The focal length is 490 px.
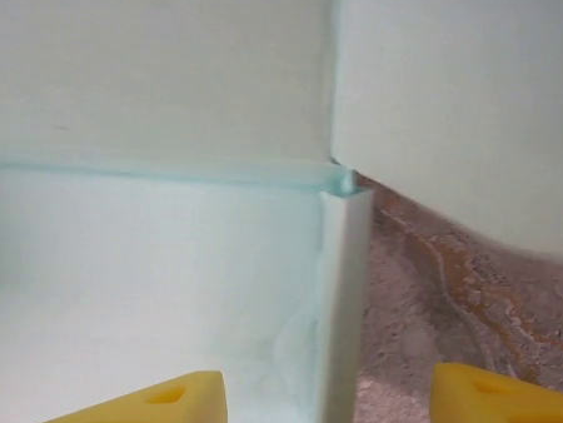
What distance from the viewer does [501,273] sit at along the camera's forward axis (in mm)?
182

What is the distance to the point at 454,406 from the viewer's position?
0.252 feet

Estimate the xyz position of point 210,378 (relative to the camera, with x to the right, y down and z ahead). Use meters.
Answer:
(-0.012, 0.029, 0.088)

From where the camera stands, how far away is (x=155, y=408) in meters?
0.077

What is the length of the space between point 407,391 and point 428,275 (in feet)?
0.150

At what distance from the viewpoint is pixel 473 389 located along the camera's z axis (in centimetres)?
7.7

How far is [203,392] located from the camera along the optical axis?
0.082 metres

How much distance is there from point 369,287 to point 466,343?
45 millimetres

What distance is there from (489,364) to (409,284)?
0.043 meters

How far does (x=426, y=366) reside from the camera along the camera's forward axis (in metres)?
0.187

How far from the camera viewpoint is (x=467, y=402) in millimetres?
72

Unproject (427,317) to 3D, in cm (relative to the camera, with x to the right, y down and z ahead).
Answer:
(5.8, 4.2, 19.2)

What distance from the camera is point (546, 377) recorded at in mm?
165

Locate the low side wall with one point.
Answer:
[342,317]

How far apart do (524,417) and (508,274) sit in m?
0.124
